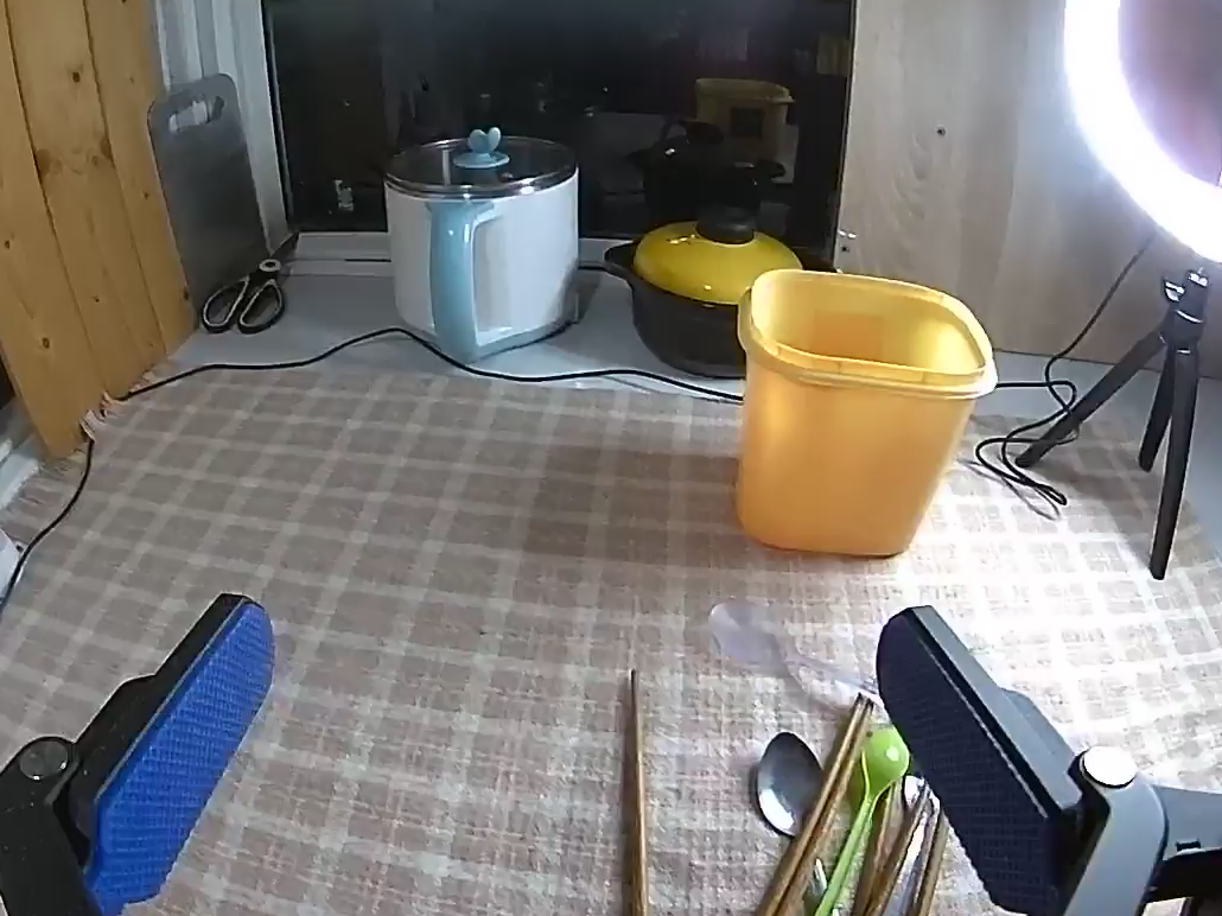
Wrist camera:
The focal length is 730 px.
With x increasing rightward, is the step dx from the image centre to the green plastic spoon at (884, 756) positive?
yes
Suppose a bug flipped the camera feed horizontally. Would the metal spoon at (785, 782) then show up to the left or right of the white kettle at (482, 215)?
left
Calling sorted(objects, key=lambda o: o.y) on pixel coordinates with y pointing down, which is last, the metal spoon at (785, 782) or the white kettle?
the metal spoon
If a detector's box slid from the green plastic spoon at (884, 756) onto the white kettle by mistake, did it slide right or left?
left
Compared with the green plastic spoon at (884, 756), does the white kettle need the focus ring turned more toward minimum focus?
no
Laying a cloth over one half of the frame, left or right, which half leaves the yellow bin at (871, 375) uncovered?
left
